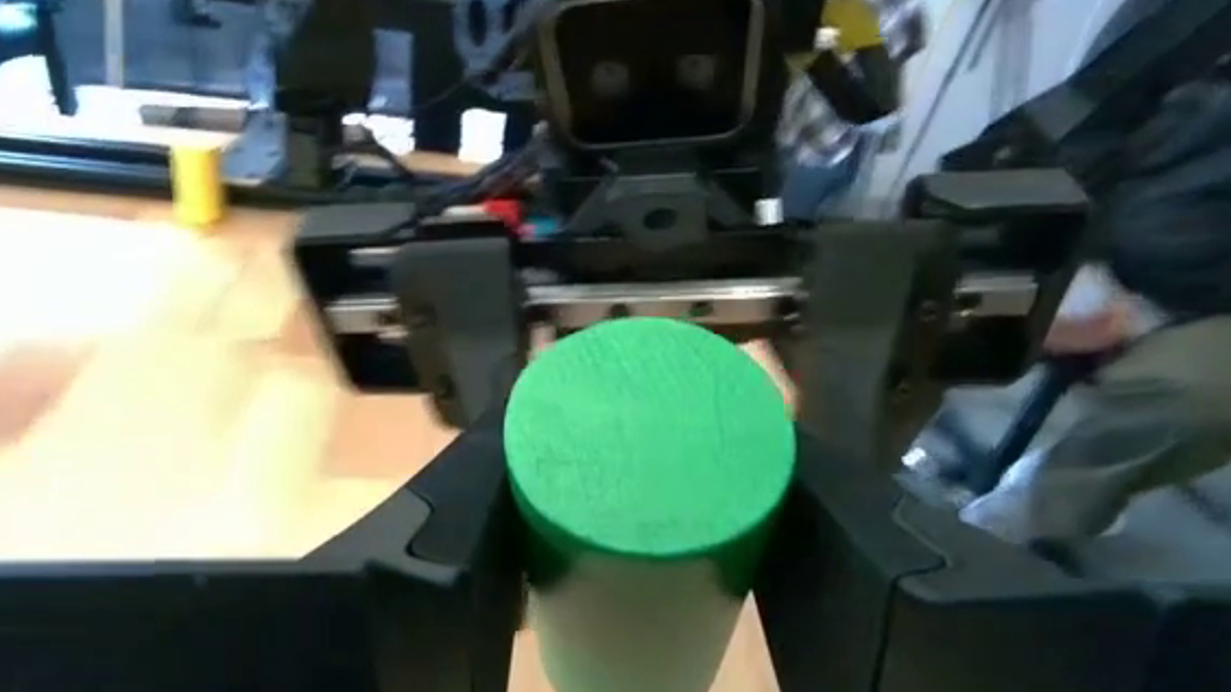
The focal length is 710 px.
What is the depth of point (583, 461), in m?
0.065
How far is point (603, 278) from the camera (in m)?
0.170
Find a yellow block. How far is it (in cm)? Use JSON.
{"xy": [197, 184], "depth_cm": 51.6}
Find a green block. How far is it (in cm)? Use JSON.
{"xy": [649, 420], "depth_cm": 6.7}
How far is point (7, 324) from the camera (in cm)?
39.6
